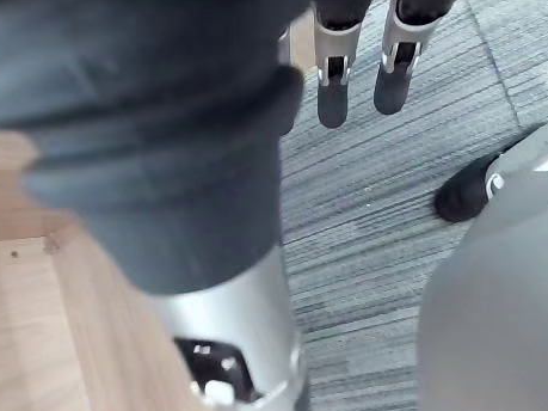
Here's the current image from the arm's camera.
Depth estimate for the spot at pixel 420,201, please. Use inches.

The depth is 22.2 in.

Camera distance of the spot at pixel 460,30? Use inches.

Roughly 21.1 in.

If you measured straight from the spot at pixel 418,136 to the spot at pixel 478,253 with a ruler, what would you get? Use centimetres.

~46.1 cm

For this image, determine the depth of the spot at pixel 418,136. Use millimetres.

564 mm from the camera.

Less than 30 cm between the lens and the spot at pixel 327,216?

no

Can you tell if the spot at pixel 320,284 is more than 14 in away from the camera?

yes

